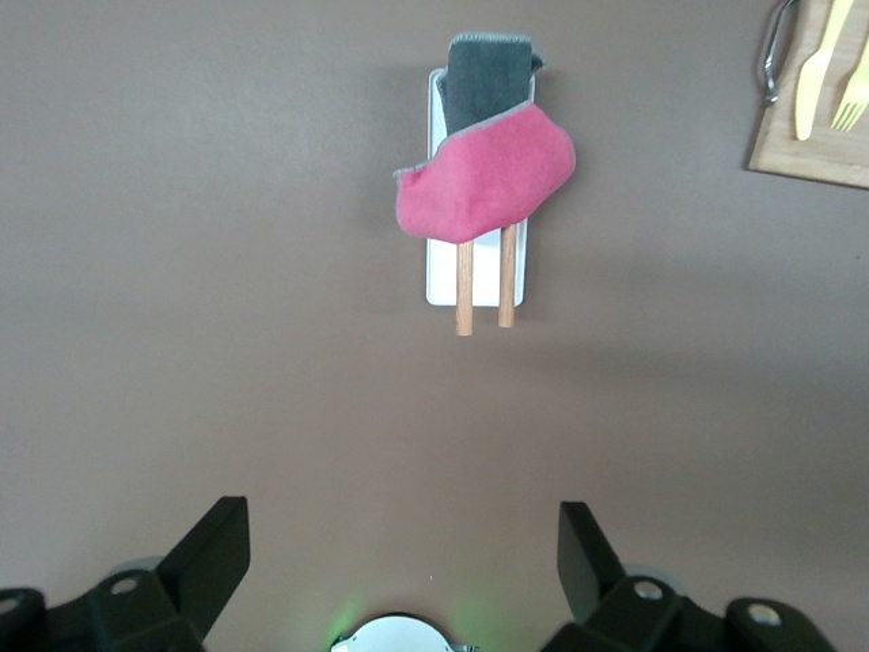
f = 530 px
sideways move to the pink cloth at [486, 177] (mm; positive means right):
49
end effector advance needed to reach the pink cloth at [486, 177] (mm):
286
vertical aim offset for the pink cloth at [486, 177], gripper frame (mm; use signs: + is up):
166
